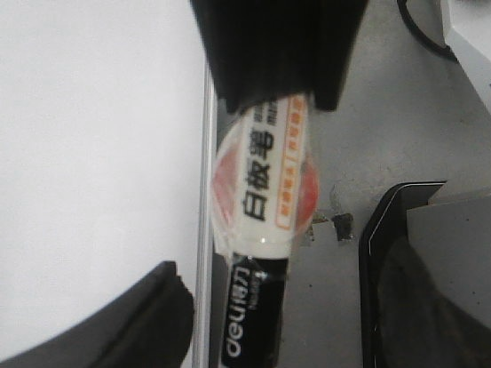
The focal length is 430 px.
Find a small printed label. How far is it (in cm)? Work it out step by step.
Location: (251, 332)
Edge pixels: (225, 312), (279, 317)
Size in the image = sqrt((279 - 225)^2 + (317 - 312)^2) = 54 px
Actual size ≈ 1.3 cm
Distance from the camera = focal length * actual size / size in the image = 430 * 1.3 / 54 = 10.4 cm
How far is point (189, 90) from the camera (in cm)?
43.0
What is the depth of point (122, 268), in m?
0.347
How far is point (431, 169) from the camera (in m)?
1.096
